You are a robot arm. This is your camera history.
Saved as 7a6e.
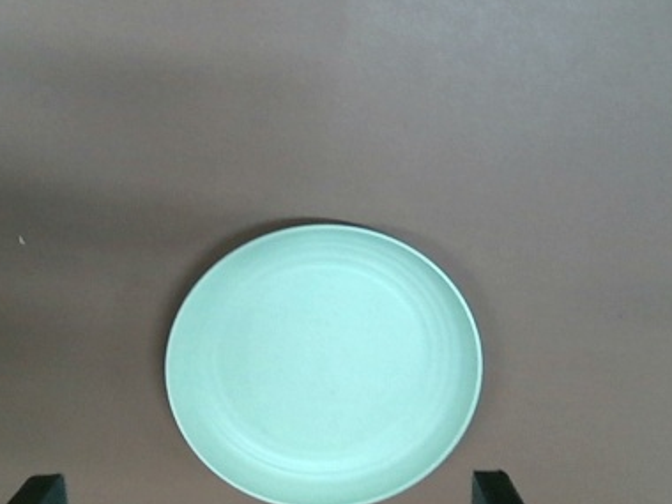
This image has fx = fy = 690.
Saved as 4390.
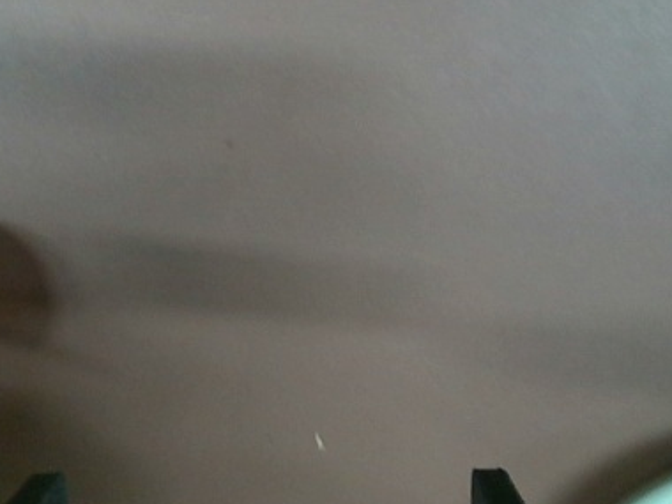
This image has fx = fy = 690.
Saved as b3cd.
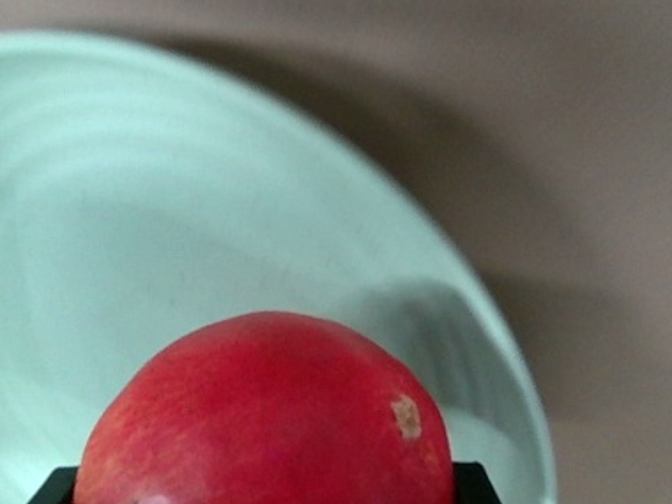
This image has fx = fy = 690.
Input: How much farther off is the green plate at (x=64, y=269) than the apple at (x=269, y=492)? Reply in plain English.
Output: The depth gap between the apple at (x=269, y=492) and the farther green plate at (x=64, y=269) is 10 cm.
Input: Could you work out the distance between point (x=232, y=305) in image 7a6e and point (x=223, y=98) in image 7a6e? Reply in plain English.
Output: Between point (x=232, y=305) in image 7a6e and point (x=223, y=98) in image 7a6e, the distance is 14 cm.
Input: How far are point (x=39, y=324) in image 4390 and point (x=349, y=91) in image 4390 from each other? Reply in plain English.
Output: Between point (x=39, y=324) in image 4390 and point (x=349, y=91) in image 4390, the distance is 19 cm.
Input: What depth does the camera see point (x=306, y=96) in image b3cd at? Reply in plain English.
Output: By my estimate, point (x=306, y=96) in image b3cd is 16 cm from the camera.
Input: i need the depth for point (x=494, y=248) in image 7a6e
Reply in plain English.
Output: Relative to the camera, point (x=494, y=248) in image 7a6e sits at a depth of 49 cm.
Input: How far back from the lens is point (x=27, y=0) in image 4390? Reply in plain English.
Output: Looking through the camera, point (x=27, y=0) in image 4390 is about 29 cm away.
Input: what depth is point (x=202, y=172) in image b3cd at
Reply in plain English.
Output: By my estimate, point (x=202, y=172) in image b3cd is 17 cm from the camera.
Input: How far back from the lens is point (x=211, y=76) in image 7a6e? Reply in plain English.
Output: The z-distance from the camera to point (x=211, y=76) in image 7a6e is 44 cm.
